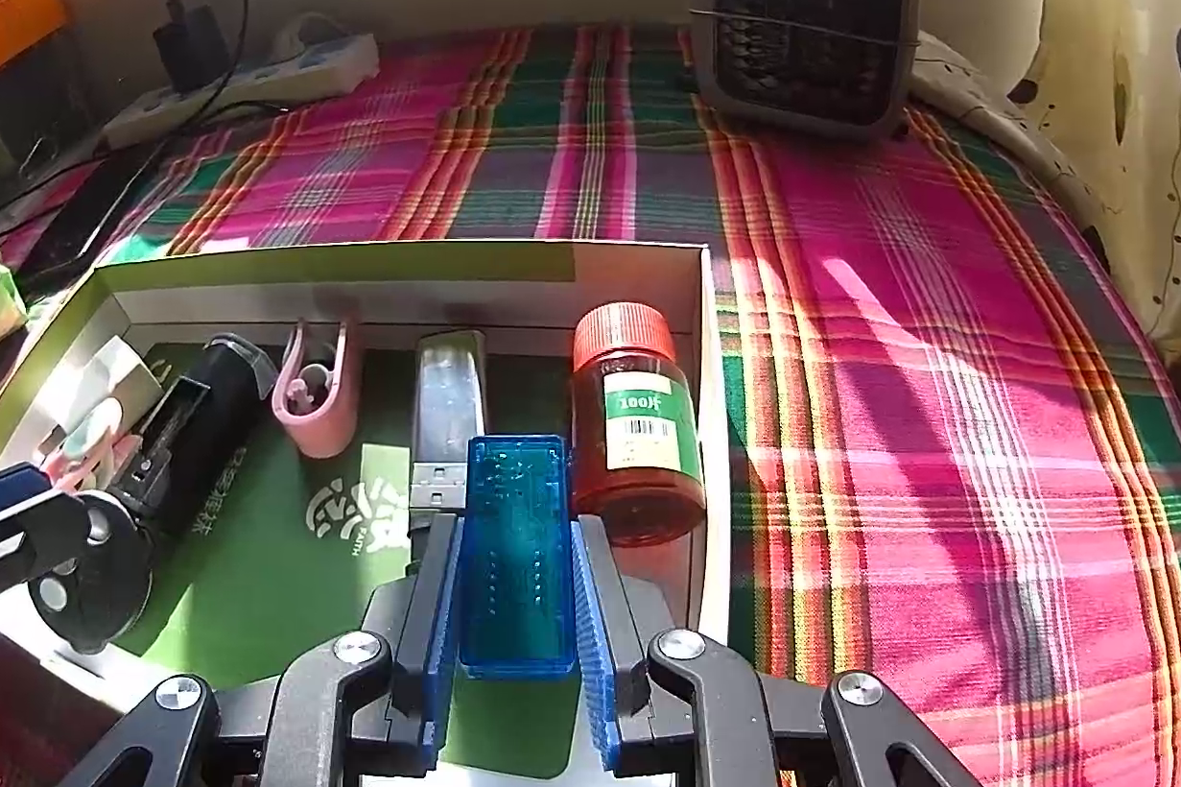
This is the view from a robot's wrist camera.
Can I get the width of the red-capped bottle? 27 millimetres
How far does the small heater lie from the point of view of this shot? 210 millimetres
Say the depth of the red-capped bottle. 125 millimetres
